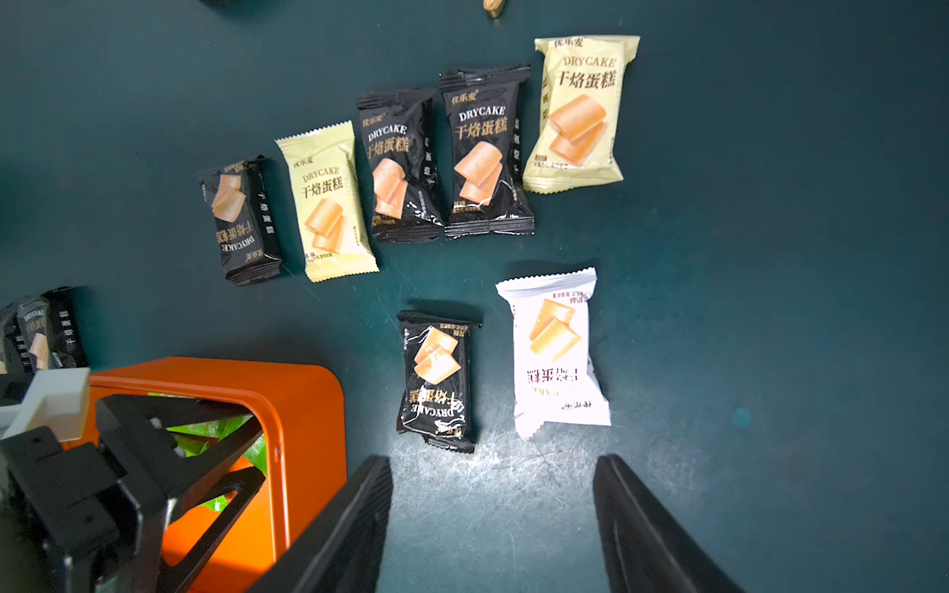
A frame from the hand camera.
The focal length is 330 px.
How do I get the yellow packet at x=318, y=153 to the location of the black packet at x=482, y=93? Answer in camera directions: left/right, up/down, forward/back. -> 0.110 m right; 0.019 m up; 0.032 m back
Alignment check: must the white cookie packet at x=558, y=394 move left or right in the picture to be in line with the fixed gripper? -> left
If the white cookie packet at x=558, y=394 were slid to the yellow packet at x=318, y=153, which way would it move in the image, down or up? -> up
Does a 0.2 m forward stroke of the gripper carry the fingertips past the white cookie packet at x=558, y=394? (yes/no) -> yes
